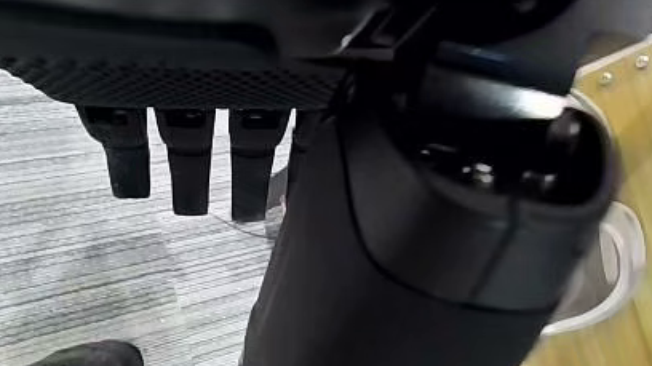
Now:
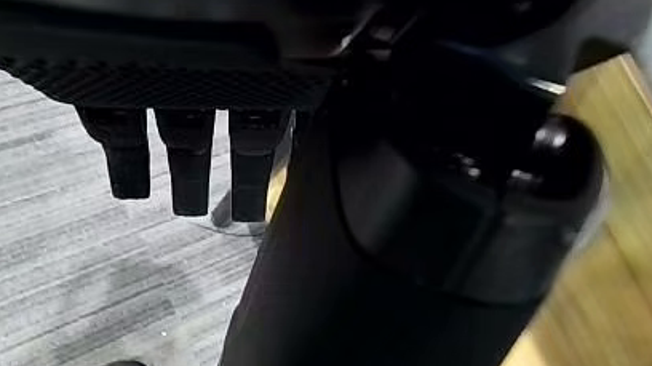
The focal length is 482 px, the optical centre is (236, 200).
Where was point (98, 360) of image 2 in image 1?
[92, 335]
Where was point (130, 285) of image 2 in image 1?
[137, 265]
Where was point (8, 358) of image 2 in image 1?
[2, 317]
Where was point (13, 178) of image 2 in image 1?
[39, 135]
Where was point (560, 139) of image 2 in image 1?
on the gripper
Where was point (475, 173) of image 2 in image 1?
on the gripper
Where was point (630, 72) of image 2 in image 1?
out of view
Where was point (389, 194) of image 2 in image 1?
on the gripper
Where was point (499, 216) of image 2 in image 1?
on the gripper
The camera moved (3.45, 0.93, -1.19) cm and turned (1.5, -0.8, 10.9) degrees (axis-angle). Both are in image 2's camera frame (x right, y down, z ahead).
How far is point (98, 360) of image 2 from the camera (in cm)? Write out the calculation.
Same point in image 1: (92, 335)
Lens distortion: small
Corrected for the turn = (92, 335) rotated by (-1.5, 0.8, -10.9) degrees = (127, 372)
Parallax in x = 127 - 98 = 29 px
Pixels from centre = 127 - 236 = -109 px
Depth = (focal length × move right - pixels from centre × move ahead) / parallax = (482 × 3.45 - (-109) × (-1.19)) / 29 = (1662.9 - 129.71) / 29 = 1533.19 / 29 = 52.9 cm
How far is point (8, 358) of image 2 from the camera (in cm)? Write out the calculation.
Same point in image 1: (2, 317)
Lens distortion: small
Corrected for the turn = (2, 317) rotated by (-1.5, 0.8, -10.9) degrees = (36, 371)
Parallax in x = 36 - 8 = 28 px
Pixels from centre = 36 - 236 = -200 px
Depth = (focal length × move right - pixels from centre × move ahead) / parallax = (482 × 3.45 - (-200) × (-1.19)) / 28 = (1662.9 - 238) / 28 = 1424.9 / 28 = 50.9 cm
